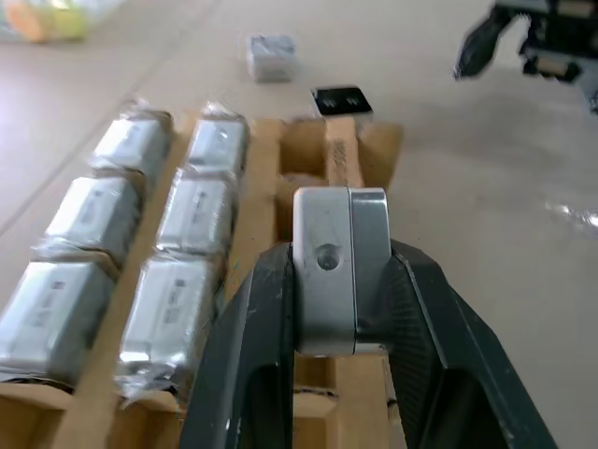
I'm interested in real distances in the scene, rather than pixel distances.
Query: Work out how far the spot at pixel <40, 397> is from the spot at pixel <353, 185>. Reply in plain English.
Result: As the crow flies, the spot at pixel <40, 397> to the spot at pixel <353, 185> is 6.1 in.
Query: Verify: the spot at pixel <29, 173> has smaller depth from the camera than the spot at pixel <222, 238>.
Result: no
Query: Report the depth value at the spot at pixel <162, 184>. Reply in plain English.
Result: From the look of it, the spot at pixel <162, 184> is 7.4 in from the camera.
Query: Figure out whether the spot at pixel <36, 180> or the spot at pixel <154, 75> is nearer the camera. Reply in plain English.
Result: When the spot at pixel <154, 75> and the spot at pixel <36, 180> are compared by distance to the camera, the closer is the spot at pixel <36, 180>.
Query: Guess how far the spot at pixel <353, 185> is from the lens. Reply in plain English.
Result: Measured from the camera, the spot at pixel <353, 185> is 7.3 in away.
